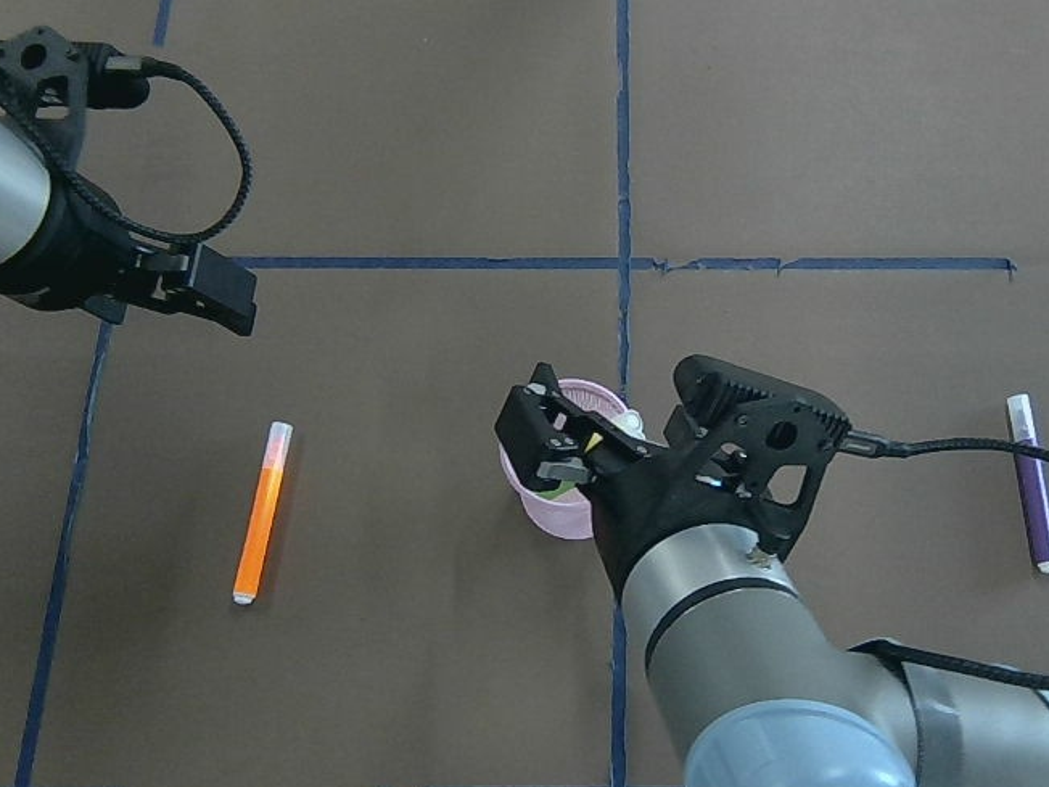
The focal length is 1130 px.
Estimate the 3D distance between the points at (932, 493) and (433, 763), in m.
0.40
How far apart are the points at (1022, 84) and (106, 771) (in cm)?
88.9
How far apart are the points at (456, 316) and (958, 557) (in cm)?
42.3
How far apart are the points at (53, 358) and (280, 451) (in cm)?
19.9
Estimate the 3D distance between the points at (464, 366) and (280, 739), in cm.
29.6
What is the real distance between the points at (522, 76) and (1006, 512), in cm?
53.5
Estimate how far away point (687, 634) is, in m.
0.45
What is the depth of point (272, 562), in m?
0.81
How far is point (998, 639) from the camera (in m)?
0.80
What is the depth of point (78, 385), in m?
0.86
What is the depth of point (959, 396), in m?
0.86
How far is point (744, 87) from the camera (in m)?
0.96
